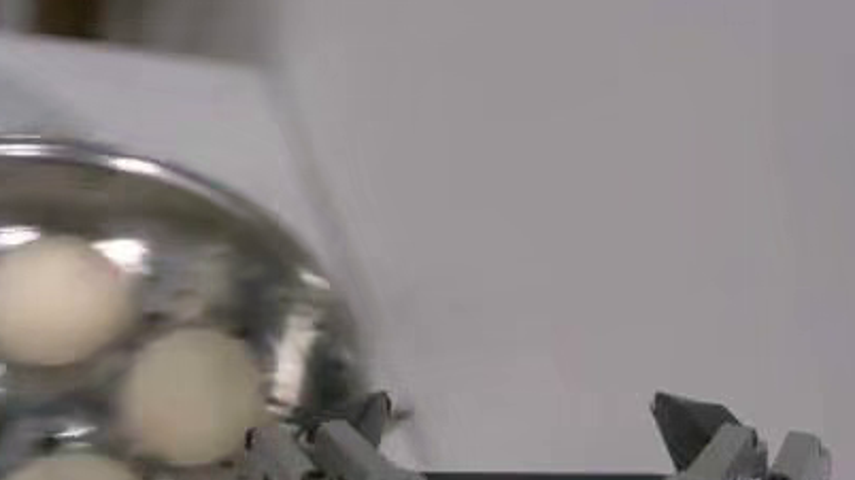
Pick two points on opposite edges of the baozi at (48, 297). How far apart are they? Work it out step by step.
Actual span ~ 6.6 cm
Edges: (23, 247), (79, 359)
Span in pixels = sqrt((79 - 23)**2 + (359 - 247)**2) = 125 px
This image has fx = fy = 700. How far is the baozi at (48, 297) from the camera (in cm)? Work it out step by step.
Depth = focal length * actual span / span in pixels = 700 * 6.6 / 125 = 37.0 cm
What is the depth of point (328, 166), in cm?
77.5
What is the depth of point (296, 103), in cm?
84.6
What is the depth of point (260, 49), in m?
0.948
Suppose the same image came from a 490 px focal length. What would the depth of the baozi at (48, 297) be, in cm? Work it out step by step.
Depth = focal length * actual span / span in pixels = 490 * 6.6 / 125 = 25.9 cm
